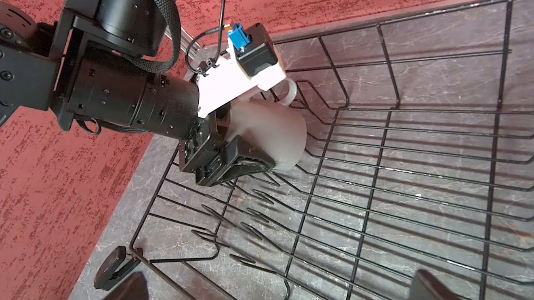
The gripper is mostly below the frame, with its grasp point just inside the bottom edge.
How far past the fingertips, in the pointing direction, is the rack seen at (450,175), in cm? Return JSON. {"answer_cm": 19.4}
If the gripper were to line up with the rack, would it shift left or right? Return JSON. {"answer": "right"}
